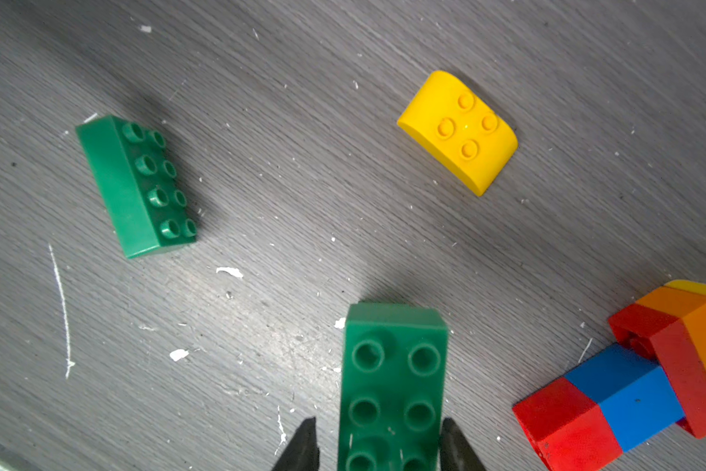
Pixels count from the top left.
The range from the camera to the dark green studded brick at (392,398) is 8.8 centimeters.
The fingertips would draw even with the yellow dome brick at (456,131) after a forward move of 10.8 centimeters.
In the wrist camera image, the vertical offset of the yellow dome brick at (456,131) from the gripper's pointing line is 7.0 centimeters up.
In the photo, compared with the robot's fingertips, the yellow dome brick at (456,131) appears higher.
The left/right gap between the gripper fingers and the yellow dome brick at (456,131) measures 3.6 centimeters right.
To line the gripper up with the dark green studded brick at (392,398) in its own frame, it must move 1.5 centimeters up.
